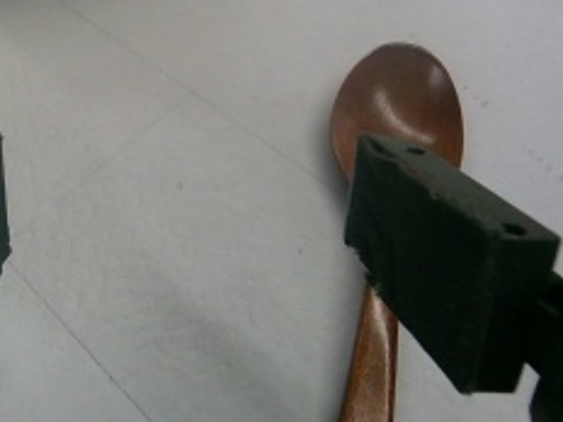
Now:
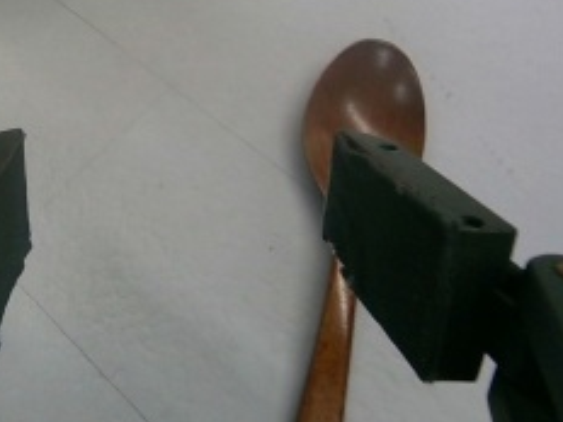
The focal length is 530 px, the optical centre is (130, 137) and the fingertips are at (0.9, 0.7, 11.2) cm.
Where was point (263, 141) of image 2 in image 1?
[288, 144]
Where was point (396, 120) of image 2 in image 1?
[431, 122]
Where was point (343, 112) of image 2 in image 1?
[372, 114]
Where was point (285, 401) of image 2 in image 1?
[320, 415]
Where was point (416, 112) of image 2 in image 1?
[451, 116]
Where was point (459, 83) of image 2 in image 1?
[493, 90]
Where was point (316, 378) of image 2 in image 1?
[357, 387]
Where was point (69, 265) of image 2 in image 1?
[80, 263]
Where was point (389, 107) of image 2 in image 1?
[422, 110]
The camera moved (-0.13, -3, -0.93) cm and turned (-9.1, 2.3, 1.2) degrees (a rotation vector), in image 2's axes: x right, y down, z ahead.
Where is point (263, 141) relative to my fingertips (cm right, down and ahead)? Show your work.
Same point in image 1: (288, 144)
Lens distortion: small
With the camera's turn undone = (288, 144) rotated by (9.1, -2.3, -1.2) degrees = (266, 57)
Disparity in y = 57 - 141 = -84 px
Pixels from centre = 57 - 137 = -80 px
Depth = (focal length · move down - pixels from centre · move ahead) / disparity = (530 · (-3) - (-80) · (-0.93)) / (-84) = (-1590 - 74.4) / (-84) = -1664.4 / (-84) = 19.8 cm
Right of the camera = (x - centre x) · depth / focal length = (263 - 130) · 19.8 / 530 = 5.0 cm
Down from the camera = (y - centre y) · depth / focal length = (141 - 137) · 19.8 / 530 = 0.1 cm
Offset = (right, down, depth) - fingertips = (5.0, 0.1, 19.8) - (0.9, 0.7, 11.2) = (4.1, -0.6, 8.6) cm
If I closed now, would that point be between the fingertips? no
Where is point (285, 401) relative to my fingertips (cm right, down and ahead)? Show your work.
Same point in image 1: (320, 415)
Lens distortion: small
With the camera's turn undone = (320, 415) rotated by (9.1, -2.3, -1.2) degrees = (289, 309)
Disparity in y = 309 - 401 = -92 px
Pixels from centre = 309 - 137 = 172 px
Depth = (focal length · move down - pixels from centre · move ahead) / disparity = (530 · (-3) - 172 · (-0.93)) / (-92) = (-1590 - (-159.96)) / (-92) = -1430.04 / (-92) = 15.5 cm
Right of the camera = (x - centre x) · depth / focal length = (285 - 130) · 15.5 / 530 = 4.5 cm
Down from the camera = (y - centre y) · depth / focal length = (401 - 137) · 15.5 / 530 = 7.7 cm
Offset = (right, down, depth) - fingertips = (4.5, 7.7, 15.5) - (0.9, 0.7, 11.2) = (3.6, 7.0, 4.3) cm
If I closed now, would that point be between the fingertips? no
